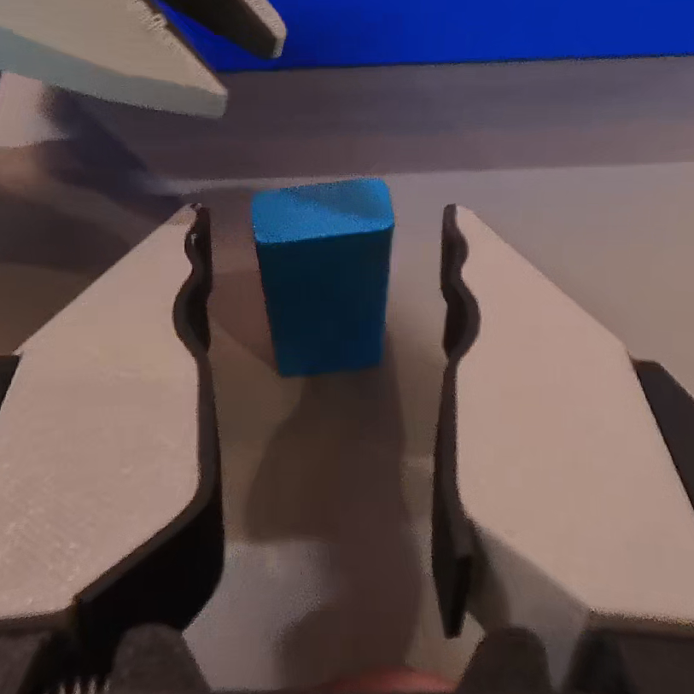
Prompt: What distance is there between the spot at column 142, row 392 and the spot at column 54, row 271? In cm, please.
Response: 14.1 centimetres

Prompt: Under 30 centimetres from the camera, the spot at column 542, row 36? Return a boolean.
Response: true

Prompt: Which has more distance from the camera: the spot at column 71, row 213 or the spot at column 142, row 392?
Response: the spot at column 71, row 213

